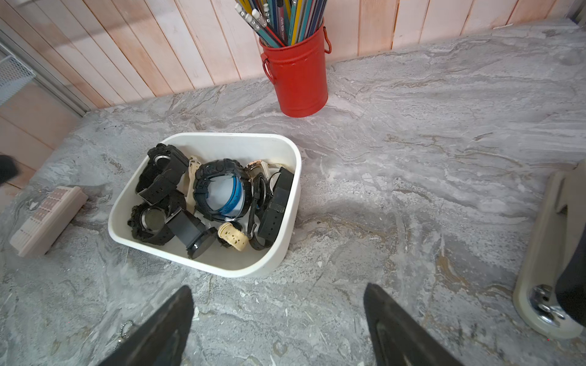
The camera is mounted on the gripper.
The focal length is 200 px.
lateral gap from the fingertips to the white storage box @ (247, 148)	Left by 2 in
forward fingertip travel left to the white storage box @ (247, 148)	9 in
